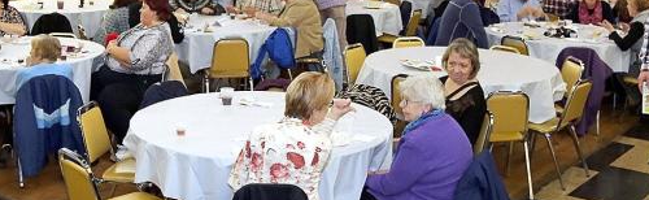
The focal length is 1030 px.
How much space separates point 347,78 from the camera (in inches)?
325

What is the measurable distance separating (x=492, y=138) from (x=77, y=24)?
188 inches

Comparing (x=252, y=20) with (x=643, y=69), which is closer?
(x=643, y=69)

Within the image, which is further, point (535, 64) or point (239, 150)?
point (535, 64)

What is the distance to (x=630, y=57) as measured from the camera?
27.3 feet

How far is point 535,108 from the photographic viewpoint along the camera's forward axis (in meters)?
6.36

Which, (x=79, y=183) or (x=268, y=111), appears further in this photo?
(x=268, y=111)

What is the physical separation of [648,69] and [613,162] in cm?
163

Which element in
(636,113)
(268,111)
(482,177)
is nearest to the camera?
(482,177)

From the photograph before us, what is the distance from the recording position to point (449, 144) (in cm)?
422

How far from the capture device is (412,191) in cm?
431

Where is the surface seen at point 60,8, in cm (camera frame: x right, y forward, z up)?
(-247, 954, 86)

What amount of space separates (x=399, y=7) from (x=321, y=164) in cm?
656

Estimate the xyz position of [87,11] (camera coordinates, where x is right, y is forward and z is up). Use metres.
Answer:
(-2.19, 9.42, 0.82)

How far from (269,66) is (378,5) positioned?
78.2 inches

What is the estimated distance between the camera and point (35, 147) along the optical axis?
5980 millimetres

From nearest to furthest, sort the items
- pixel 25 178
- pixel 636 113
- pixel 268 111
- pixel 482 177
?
pixel 482 177
pixel 268 111
pixel 25 178
pixel 636 113

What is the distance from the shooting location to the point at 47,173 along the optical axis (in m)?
6.43

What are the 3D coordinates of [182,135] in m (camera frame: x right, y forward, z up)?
(-0.65, 4.67, -0.16)

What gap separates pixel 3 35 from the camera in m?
7.67

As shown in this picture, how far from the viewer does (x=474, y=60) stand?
5.50m

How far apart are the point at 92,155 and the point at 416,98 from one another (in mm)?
1717

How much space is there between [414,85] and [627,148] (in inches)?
144
